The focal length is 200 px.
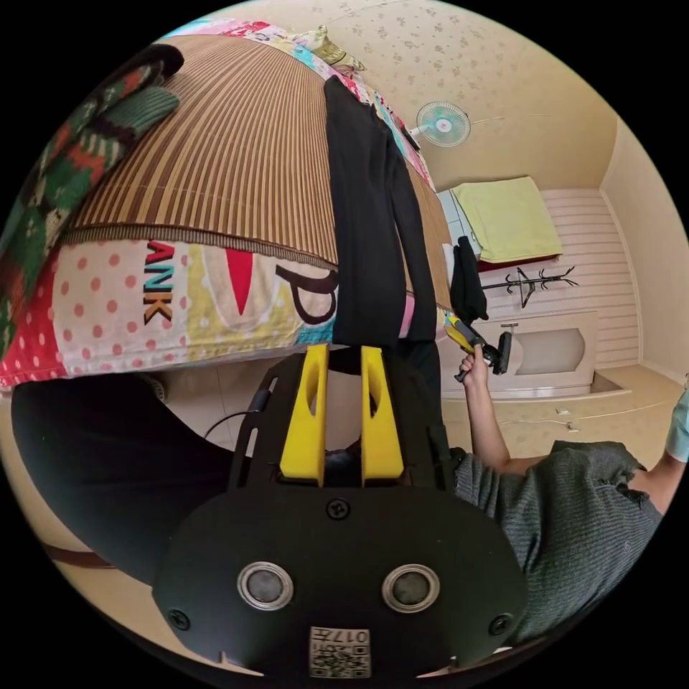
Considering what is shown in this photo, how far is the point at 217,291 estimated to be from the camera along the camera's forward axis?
6.82 inches

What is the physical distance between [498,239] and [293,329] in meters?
2.50

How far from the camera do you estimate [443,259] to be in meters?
0.94

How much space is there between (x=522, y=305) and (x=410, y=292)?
234.1 centimetres

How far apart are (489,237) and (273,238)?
2.47 metres

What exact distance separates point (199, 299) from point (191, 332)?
3.4 centimetres

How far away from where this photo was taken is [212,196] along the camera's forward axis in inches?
5.97

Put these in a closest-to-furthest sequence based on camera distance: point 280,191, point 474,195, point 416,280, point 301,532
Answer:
point 301,532, point 280,191, point 416,280, point 474,195

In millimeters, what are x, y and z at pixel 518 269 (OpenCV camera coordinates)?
(2007, -975, 1760)

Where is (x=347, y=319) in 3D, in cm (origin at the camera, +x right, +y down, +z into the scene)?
(-0.1, -5.5, 32.6)

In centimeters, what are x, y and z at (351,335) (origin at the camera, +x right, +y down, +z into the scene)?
(0.7, -3.0, 34.6)

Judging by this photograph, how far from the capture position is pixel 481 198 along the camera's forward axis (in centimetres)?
159.5

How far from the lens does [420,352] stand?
2.174ft

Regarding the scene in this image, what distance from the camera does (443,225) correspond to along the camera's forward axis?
3.515 feet

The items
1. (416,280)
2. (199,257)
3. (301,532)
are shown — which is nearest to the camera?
(301,532)

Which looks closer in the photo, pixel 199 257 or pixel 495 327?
pixel 199 257

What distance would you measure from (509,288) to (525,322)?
0.45 meters

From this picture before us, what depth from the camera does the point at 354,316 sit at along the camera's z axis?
0.34 metres

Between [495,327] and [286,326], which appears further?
[495,327]

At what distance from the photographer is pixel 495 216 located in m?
1.58

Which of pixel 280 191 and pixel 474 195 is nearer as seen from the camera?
pixel 280 191

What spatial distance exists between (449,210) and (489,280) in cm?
96.8

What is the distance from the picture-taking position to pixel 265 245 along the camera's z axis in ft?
0.69
